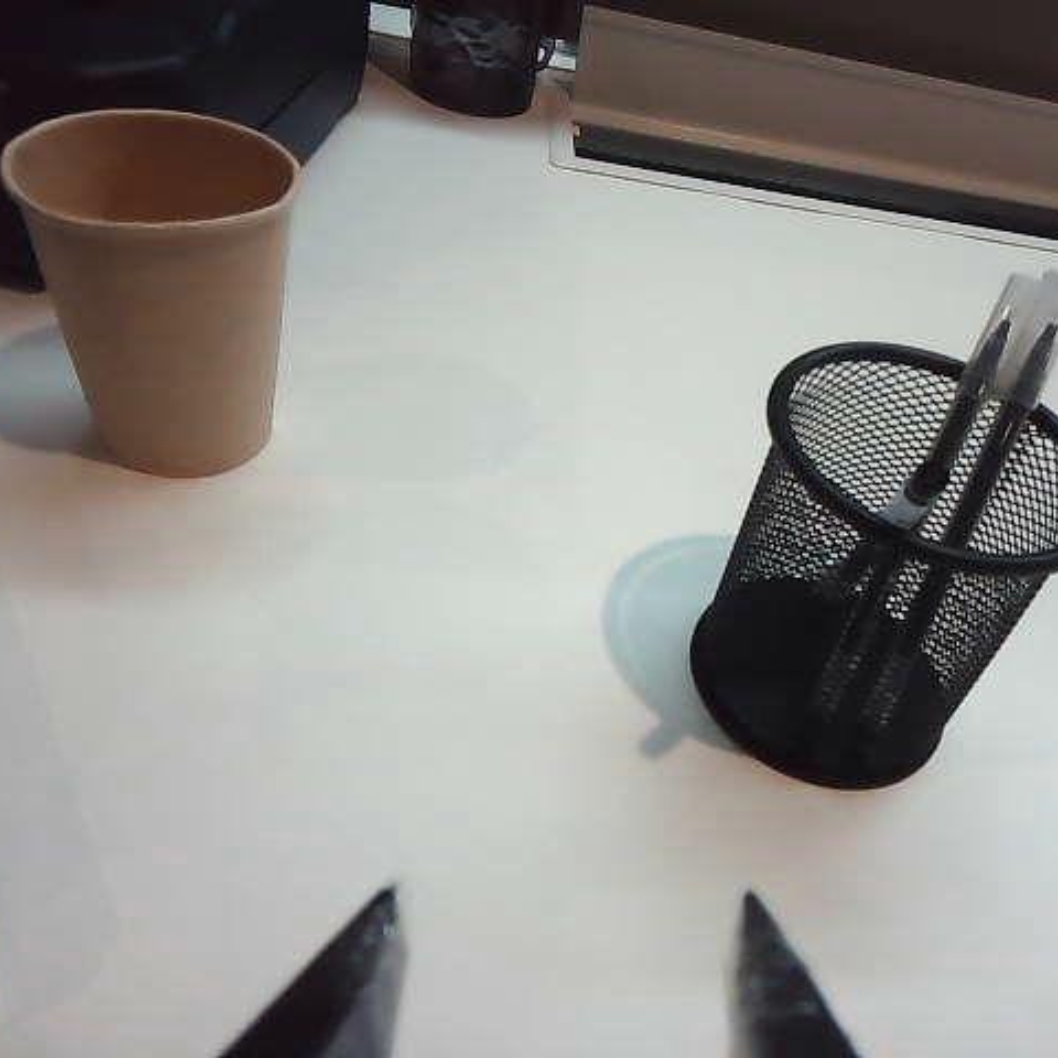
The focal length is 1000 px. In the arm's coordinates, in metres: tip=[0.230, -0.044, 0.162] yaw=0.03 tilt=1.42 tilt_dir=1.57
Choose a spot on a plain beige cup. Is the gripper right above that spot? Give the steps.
Plain beige cup: at (164, 289)
Where the gripper would land: below the picture
Error right in the picture ≈ -0.122 m
Error up in the picture ≈ 0.204 m
Picture right, in the arm's axes = (cos(yaw), sin(yaw)) = (cos(0.03), sin(0.03)) = (1.000, 0.030)
Picture up, in the arm's axes = (-sin(yaw), cos(yaw)) = (-0.030, 1.000)
Move = error right × picture right + error up × picture up = -0.122 × (1.000, 0.030) + 0.204 × (-0.030, 1.000) = (-0.128, 0.200) m
New position = tip + move = (0.230, -0.044) + (-0.128, 0.200) = (0.102, 0.156) m
Length of the move = √((-0.128)² + 0.200²) = 0.237 m
Lined up (within 0.02 m)? 0.237 ≥ 0.02, so no
